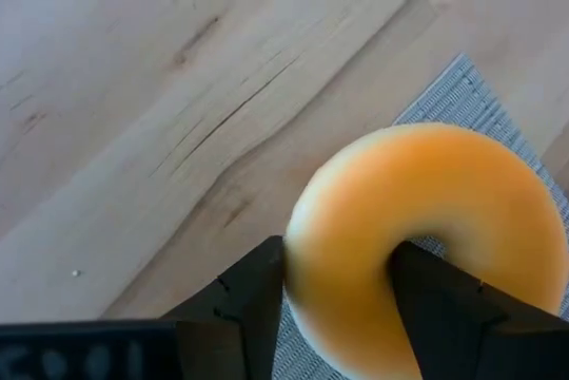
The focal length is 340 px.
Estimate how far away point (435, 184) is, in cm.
9.4
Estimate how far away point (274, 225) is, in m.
0.12
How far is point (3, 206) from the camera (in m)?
0.10
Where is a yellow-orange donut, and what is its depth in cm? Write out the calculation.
Pixel: (434, 232)
Endpoints: (290, 306), (545, 185)
Size in the image = sqrt((545 - 290)^2 + (306 - 185)^2) = 282 px
True size: about 8.4 cm
Distance from the camera = focal length * true size / size in the image = 340 * 8.4 / 282 = 10.1 cm
